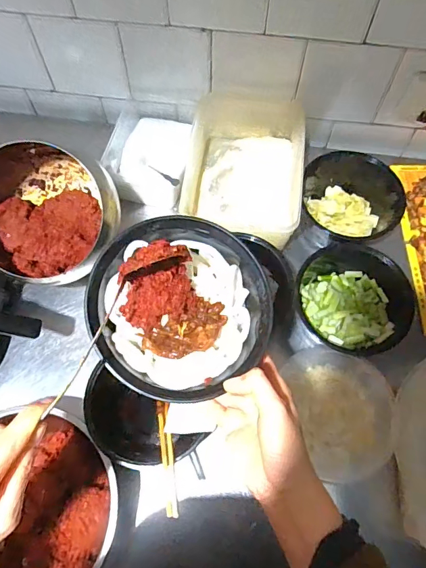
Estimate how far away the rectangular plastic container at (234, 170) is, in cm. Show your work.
Opposite edges: (275, 100), (276, 248)
Physical size ≈ 26.5 cm
Size in pixels = √((276 − 275)² + (248 − 100)²) = 148 px
Focal length ≈ 410 px
Depth = focal length × physical size / size in pixels = 410 × 26.5 / 148 = 73.4 cm
